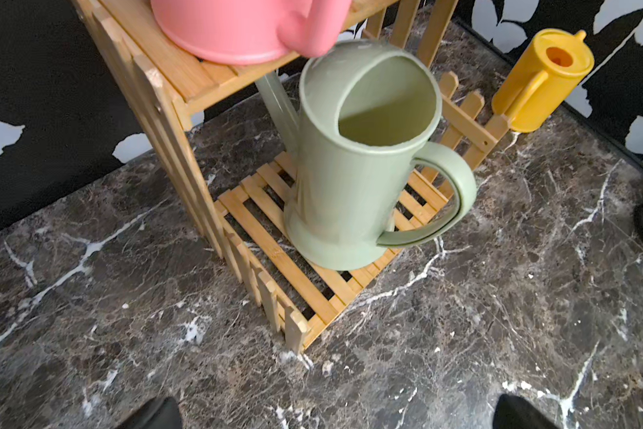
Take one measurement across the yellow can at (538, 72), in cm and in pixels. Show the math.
Actual span ≈ 9.1 cm
Endpoints: (520, 56), (566, 97)
Apparent span = sqrt((566 - 520)^2 + (97 - 56)^2) = 62 px
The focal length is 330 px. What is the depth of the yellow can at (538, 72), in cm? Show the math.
Distance from the camera = focal length * actual span / apparent span = 330 * 9.1 / 62 = 48.4 cm
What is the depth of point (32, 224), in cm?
40.9
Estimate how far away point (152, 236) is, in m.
0.42
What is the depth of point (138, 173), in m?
0.46
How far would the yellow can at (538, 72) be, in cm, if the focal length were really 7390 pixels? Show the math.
Distance from the camera = focal length * actual span / apparent span = 7390 * 9.1 / 62 = 1084.7 cm
